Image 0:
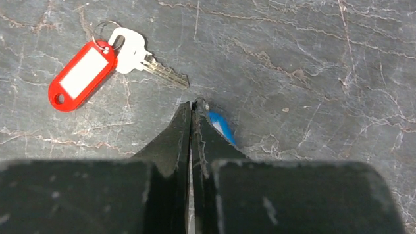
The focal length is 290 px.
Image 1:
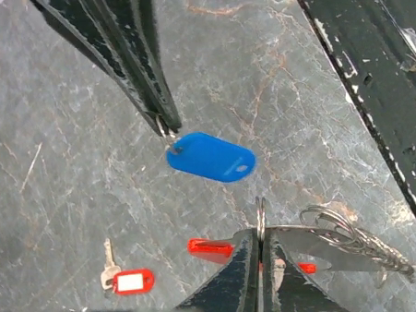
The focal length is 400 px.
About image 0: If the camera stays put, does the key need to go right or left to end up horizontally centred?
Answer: right
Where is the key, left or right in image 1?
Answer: left
